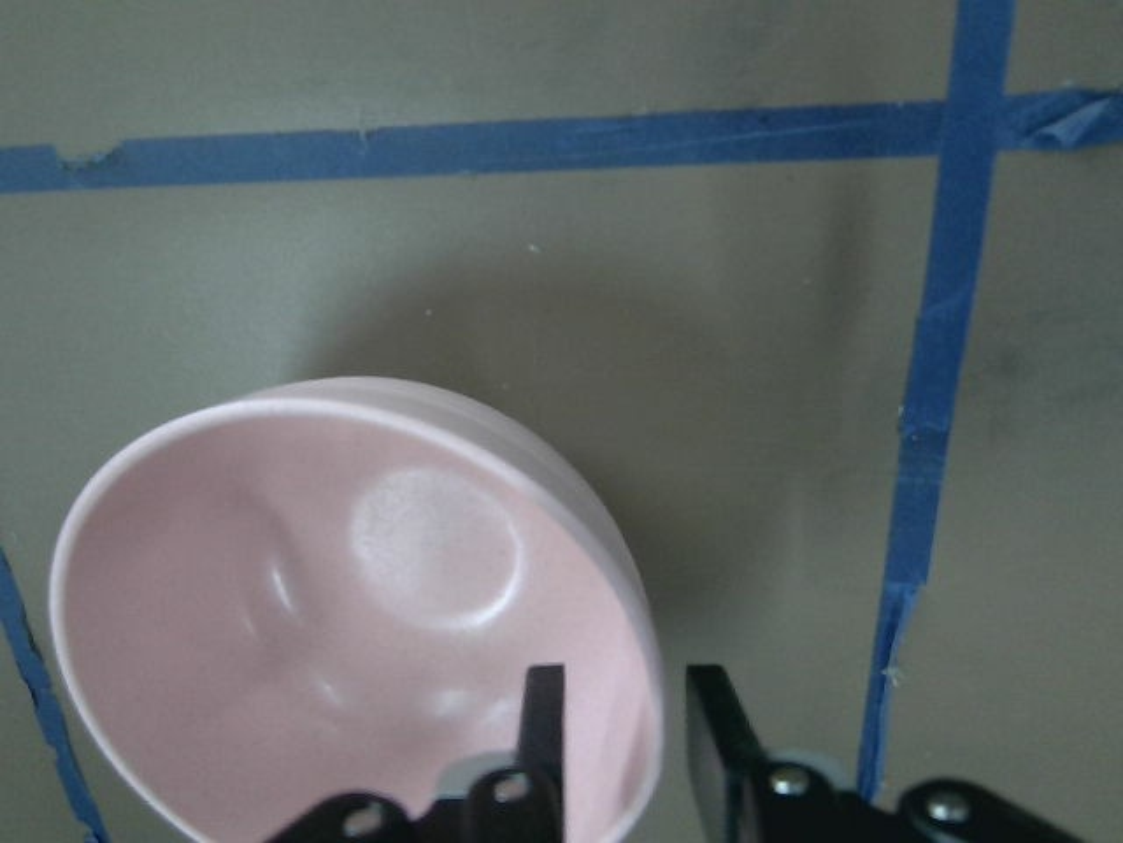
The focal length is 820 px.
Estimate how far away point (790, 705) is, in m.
0.210
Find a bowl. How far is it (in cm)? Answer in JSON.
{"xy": [316, 615], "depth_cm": 20.3}
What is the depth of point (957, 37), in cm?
14.6
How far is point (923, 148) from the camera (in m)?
0.154
